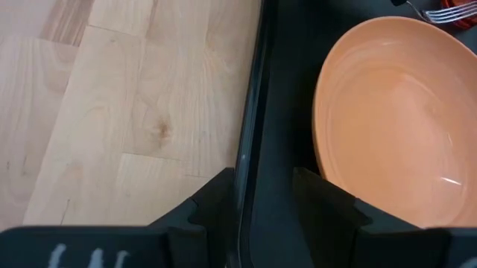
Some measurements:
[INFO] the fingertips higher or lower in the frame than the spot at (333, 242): Higher.
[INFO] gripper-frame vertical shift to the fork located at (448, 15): 9cm up.
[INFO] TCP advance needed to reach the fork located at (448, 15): 25cm.
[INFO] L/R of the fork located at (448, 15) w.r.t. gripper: Right.
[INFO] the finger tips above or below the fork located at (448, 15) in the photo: Below.
